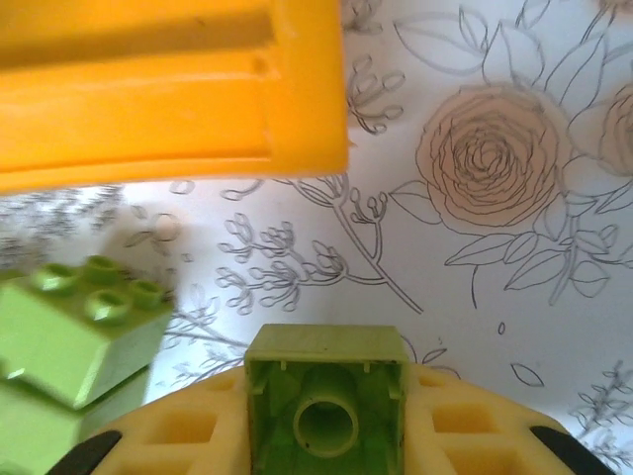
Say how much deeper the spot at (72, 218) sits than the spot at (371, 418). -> 42 mm.
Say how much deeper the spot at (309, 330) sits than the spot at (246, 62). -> 27 mm.
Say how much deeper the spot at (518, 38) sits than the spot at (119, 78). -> 31 mm.
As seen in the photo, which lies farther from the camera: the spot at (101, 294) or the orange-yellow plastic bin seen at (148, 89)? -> The spot at (101, 294).
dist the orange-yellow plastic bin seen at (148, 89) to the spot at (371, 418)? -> 79 mm.
